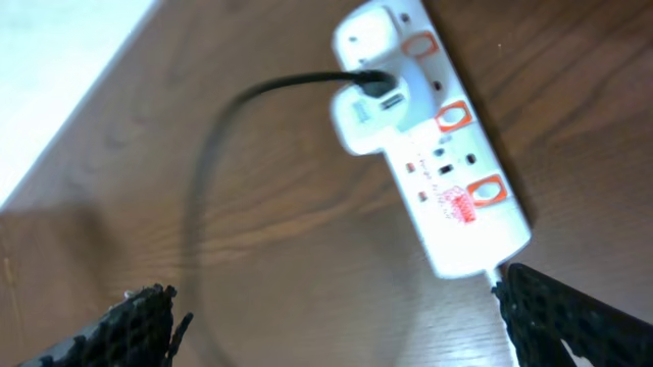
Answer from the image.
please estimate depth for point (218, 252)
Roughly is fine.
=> 41 centimetres
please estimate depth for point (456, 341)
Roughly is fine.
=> 25 centimetres
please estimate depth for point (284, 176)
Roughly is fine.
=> 34 centimetres
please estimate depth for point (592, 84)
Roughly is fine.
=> 20 centimetres
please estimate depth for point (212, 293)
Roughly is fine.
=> 42 centimetres
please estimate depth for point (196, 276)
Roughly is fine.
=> 44 centimetres
